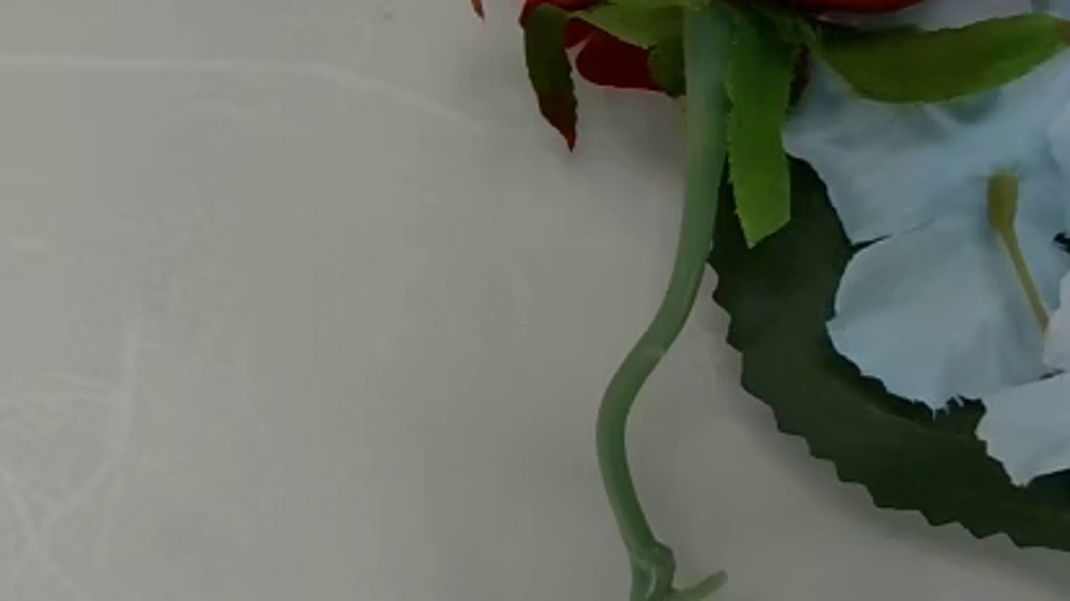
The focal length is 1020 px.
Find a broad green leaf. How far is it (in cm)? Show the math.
Position in the image: (895, 66)
Edges: (831, 64), (1053, 55)
Span in pixels = √((1053 - 831)² + (64 - 55)²) = 222 px
True span ≈ 2.6 cm
Distance = focal length · true span / span in pixels = 1020 · 2.6 / 222 = 11.9 cm
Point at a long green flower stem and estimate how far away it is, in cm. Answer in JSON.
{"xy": [651, 589], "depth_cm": 19.2}
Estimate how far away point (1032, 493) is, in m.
0.141
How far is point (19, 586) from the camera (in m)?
0.207
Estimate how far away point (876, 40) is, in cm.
13.0
